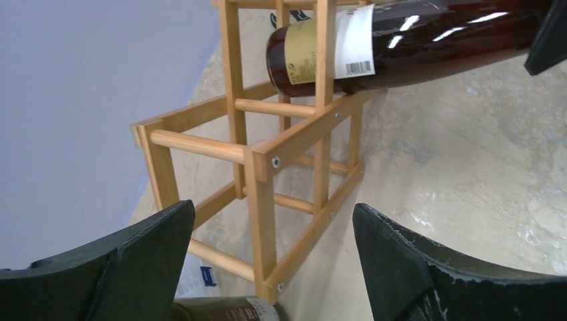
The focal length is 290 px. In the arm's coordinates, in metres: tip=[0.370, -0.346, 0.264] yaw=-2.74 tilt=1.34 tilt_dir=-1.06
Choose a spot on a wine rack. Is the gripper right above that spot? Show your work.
Wine rack: at (261, 160)
Spot straight below the gripper: (364, 266)
Error right in the image ≈ -0.013 m
Error up in the image ≈ 0.035 m
Image right, in the arm's axes = (cos(yaw), sin(yaw)) = (cos(-2.74), sin(-2.74)) = (-0.920, -0.391)
Image up, in the arm's axes = (-sin(yaw), cos(yaw)) = (0.391, -0.920)
Move = error right * image right + error up * image up = -0.013 * (-0.920, -0.391) + 0.035 * (0.391, -0.920) = (0.026, -0.027) m
New position = tip + move = (0.370, -0.346) + (0.026, -0.027) = (0.396, -0.373) m
Distance to move = sqrt(0.026^2 + (-0.027)^2) = 0.037 m
Lined up (within 0.02 m)? 0.037 >= 0.02, so no
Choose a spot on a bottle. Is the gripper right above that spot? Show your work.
Bottle: at (412, 41)
Spot straight below the gripper: (364, 266)
Error right in the image ≈ 0.091 m
Error up in the image ≈ 0.144 m
Image right, in the arm's axes = (cos(yaw), sin(yaw)) = (cos(-2.74), sin(-2.74)) = (-0.920, -0.391)
Image up, in the arm's axes = (-sin(yaw), cos(yaw)) = (0.391, -0.920)
Move = error right * image right + error up * image up = 0.091 * (-0.920, -0.391) + 0.144 * (0.391, -0.920) = (-0.027, -0.168) m
New position = tip + move = (0.370, -0.346) + (-0.027, -0.168) = (0.343, -0.514) m
Distance to move = sqrt((-0.027)^2 + (-0.168)^2) = 0.170 m
Lined up (within 0.02 m)? 0.170 >= 0.02, so no
